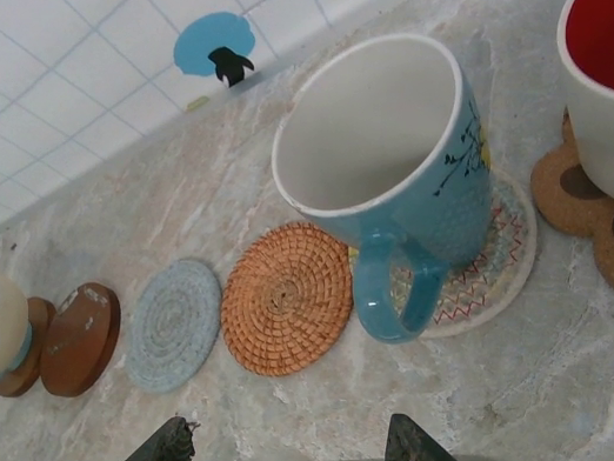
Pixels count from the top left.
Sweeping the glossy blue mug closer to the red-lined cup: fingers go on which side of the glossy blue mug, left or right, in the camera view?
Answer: Left
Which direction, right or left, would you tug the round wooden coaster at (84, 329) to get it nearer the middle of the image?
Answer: Right
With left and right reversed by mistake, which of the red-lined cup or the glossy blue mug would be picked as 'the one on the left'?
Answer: The red-lined cup
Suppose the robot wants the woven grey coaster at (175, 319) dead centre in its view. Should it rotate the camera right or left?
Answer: Left
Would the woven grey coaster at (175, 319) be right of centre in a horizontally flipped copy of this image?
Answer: Yes
